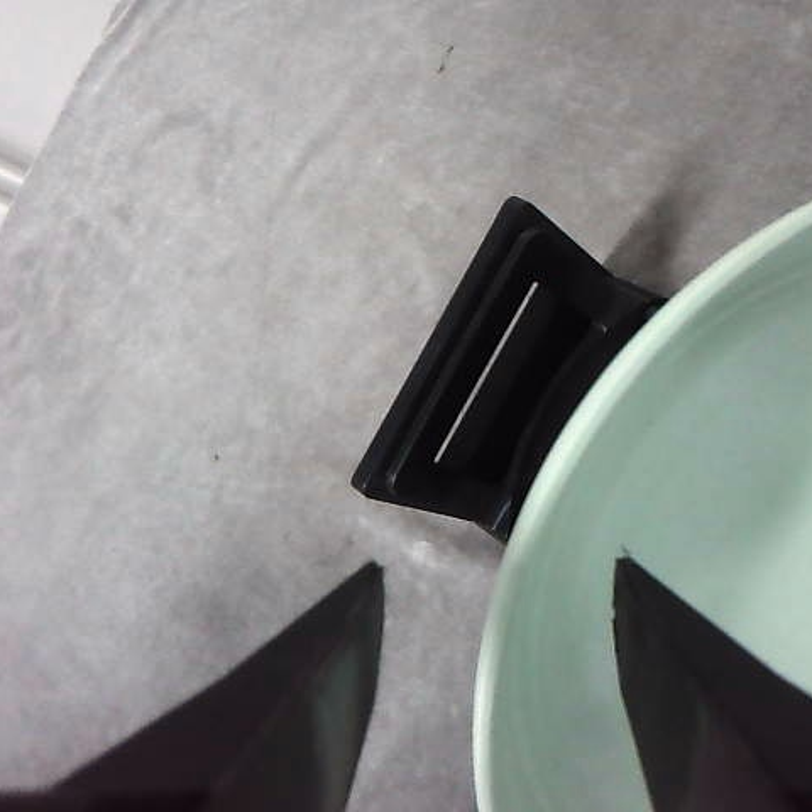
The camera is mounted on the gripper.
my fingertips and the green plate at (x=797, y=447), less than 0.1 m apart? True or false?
true
